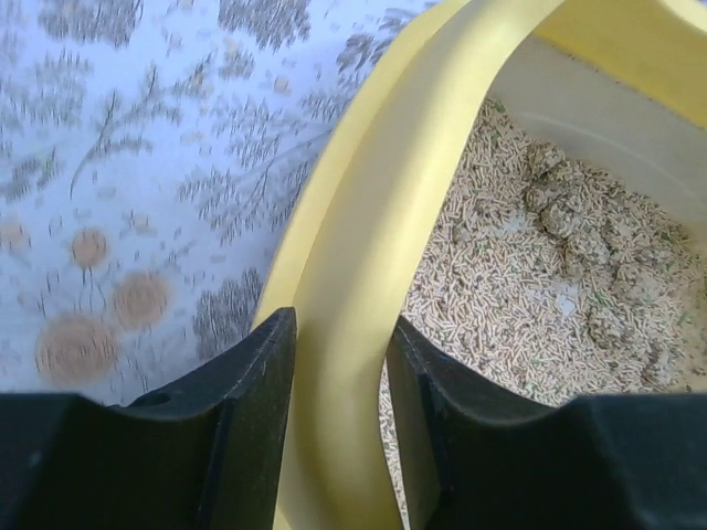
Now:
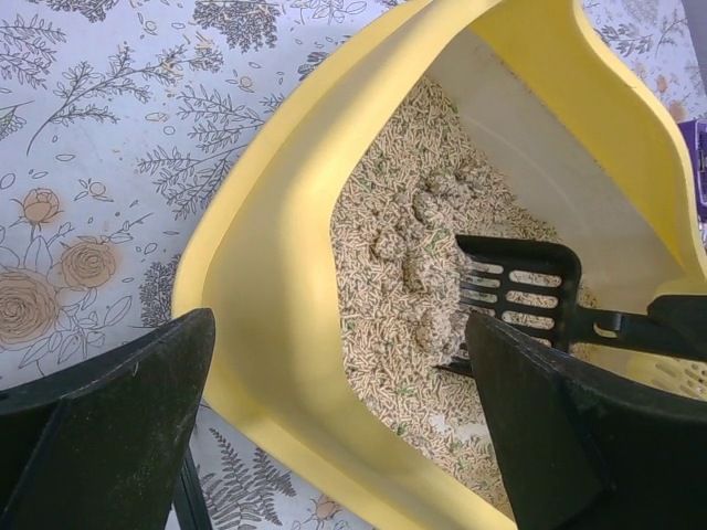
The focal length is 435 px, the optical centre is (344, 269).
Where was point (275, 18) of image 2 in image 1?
[307, 3]
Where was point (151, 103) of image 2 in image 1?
[185, 123]
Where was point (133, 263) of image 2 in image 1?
[182, 294]
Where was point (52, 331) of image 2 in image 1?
[112, 372]
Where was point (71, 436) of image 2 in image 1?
on the gripper
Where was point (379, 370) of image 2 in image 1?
hidden
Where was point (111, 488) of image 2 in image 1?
on the gripper
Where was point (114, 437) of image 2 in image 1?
on the gripper
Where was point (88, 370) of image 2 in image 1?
on the gripper
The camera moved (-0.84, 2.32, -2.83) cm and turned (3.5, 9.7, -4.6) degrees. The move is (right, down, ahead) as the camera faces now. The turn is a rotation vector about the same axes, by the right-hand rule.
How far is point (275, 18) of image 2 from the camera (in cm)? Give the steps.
In image 1: (307, 3)
Lens distortion: small
Without the rotation = (307, 3) rotated by (-3.5, -9.7, 4.6) degrees = (254, 27)
Disparity in x = 254 - 275 = -21 px
Pixels from centre = 254 - 344 = -90 px
Depth = (focal length * move right - pixels from centre * move ahead) / disparity = (435 * (-0.84) - (-90) * (-2.83)) / (-21) = (-365.4 - 254.7) / (-21) = -620.1 / (-21) = 29.5 cm
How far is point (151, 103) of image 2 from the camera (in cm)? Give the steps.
In image 1: (185, 123)
Lens distortion: small
Without the rotation = (185, 123) rotated by (-3.5, -9.7, 4.6) degrees = (112, 126)
Disparity in x = 112 - 151 = -39 px
Pixels from centre = 112 - 344 = -232 px
Depth = (focal length * move right - pixels from centre * move ahead) / disparity = (435 * (-0.84) - (-232) * (-2.83)) / (-39) = (-365.4 - 656.56) / (-39) = -1021.96 / (-39) = 26.2 cm
